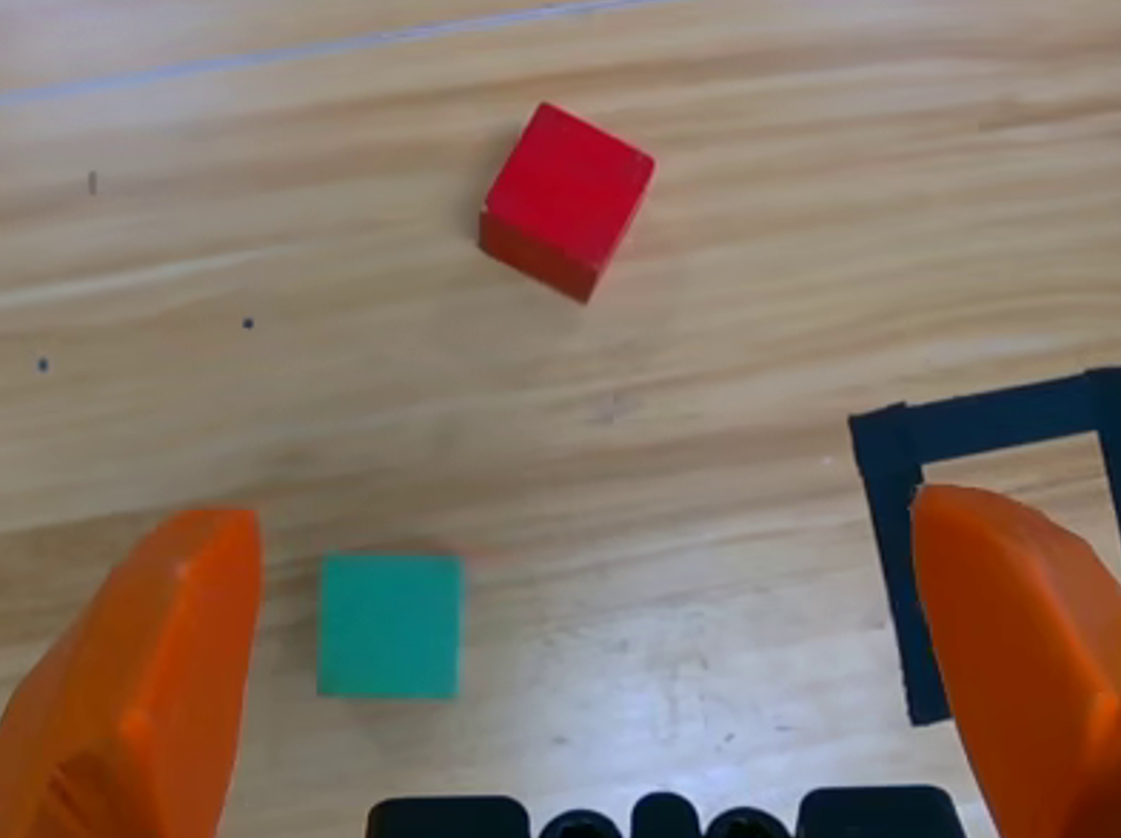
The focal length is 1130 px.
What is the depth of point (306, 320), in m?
0.368
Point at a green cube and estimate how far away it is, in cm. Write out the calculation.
Position in the image: (386, 605)
Endpoints: (320, 627), (460, 627)
Span in the image = 460 − 320 = 140 px
True span ≈ 4.0 cm
Depth = focal length × true span ÷ span in the image = 1130 × 4.0 ÷ 140 = 32.3 cm
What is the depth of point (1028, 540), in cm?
11.7
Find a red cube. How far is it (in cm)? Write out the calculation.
Position in the image: (569, 192)
Endpoints: (527, 271), (599, 132)
Span in the image = √((599 − 527)² + (271 − 132)²) = 157 px
True span ≈ 4.8 cm
Depth = focal length × true span ÷ span in the image = 1130 × 4.8 ÷ 157 = 34.5 cm
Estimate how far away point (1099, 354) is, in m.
0.377
